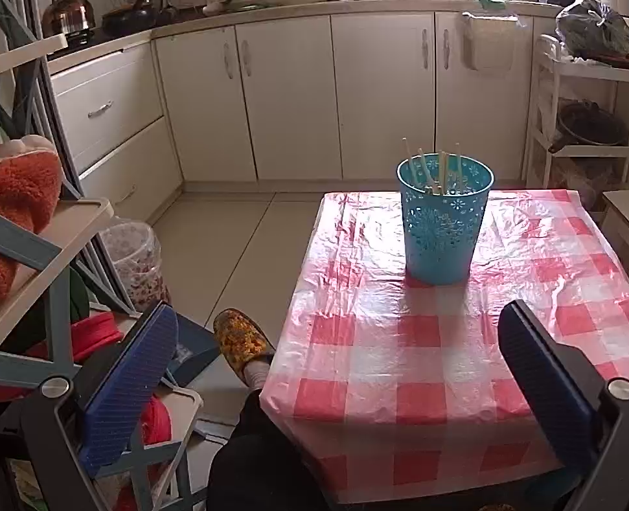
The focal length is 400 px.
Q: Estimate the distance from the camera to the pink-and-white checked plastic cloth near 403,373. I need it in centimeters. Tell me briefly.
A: About 45 cm.
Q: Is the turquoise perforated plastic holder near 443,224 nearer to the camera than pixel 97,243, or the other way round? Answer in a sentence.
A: The turquoise perforated plastic holder near 443,224 is closest.
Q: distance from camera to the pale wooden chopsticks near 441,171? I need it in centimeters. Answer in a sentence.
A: I'd estimate 56 cm.
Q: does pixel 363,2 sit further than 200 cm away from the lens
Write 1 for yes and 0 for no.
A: 0
